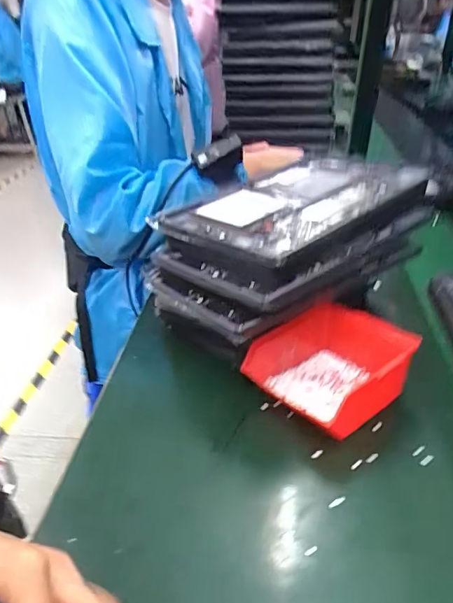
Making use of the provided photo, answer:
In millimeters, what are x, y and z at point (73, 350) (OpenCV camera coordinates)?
(-624, 240, 1850)

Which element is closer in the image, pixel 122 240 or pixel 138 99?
pixel 122 240

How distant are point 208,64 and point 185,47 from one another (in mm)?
359

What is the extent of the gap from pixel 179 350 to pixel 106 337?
1.296ft

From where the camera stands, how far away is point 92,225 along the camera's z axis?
2.269ft

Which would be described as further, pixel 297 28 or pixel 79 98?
pixel 297 28

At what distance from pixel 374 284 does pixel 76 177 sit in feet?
1.375

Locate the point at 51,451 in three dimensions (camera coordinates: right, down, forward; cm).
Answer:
(-55.9, 49.7, 134.4)

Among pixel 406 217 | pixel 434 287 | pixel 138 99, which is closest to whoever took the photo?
pixel 406 217

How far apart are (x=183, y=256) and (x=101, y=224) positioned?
258 mm

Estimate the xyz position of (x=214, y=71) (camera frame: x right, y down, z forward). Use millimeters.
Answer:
(-19, -486, 1238)

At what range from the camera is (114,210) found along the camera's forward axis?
0.674 m

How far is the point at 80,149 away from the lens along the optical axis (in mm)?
647

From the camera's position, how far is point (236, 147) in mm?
701

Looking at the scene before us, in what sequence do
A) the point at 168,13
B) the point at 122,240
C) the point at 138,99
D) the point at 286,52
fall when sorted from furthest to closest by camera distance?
1. the point at 286,52
2. the point at 168,13
3. the point at 138,99
4. the point at 122,240

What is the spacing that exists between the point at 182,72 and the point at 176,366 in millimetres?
591

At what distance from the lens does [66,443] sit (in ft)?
4.464

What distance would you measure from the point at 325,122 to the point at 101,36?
0.639 meters

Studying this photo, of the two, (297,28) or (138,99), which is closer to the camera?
(138,99)

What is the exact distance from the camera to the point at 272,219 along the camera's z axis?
0.471 m

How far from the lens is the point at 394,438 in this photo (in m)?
0.391

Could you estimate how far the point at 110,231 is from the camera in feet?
2.263

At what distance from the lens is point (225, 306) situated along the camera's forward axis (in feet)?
1.367
